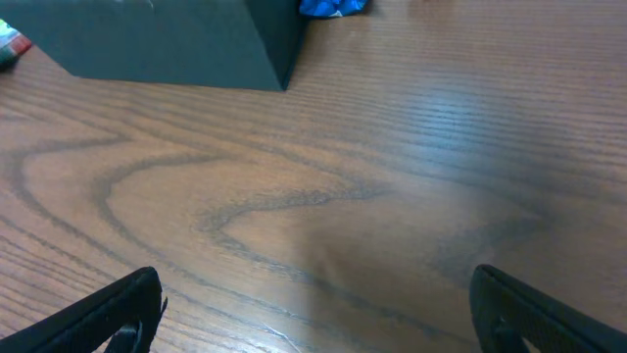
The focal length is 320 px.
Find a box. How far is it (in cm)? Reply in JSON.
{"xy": [222, 43], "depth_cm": 19.6}
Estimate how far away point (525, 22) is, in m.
0.218
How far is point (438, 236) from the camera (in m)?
0.170
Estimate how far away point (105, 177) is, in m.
0.229
